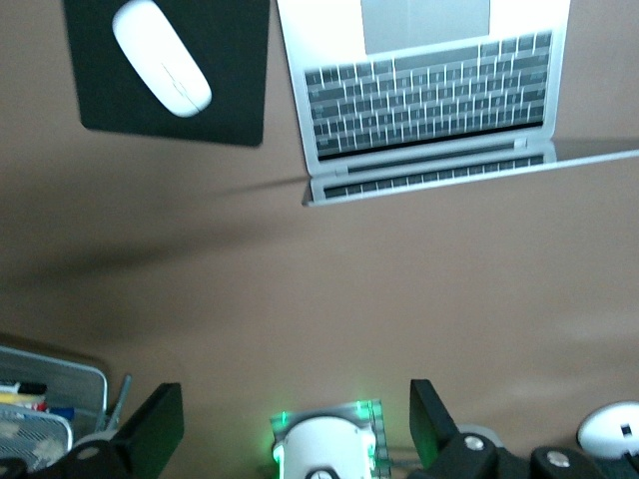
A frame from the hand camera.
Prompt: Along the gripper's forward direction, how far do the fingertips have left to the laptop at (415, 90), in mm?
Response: 290 mm

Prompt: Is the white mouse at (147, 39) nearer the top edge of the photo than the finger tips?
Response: Yes

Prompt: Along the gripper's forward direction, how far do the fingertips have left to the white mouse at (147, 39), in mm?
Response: 244 mm

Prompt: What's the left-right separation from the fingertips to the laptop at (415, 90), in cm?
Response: 11.5 cm to the right

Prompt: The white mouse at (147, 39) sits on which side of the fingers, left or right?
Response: Left

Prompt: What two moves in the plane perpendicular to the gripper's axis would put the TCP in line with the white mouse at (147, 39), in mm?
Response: 167 mm to the left, then 248 mm up

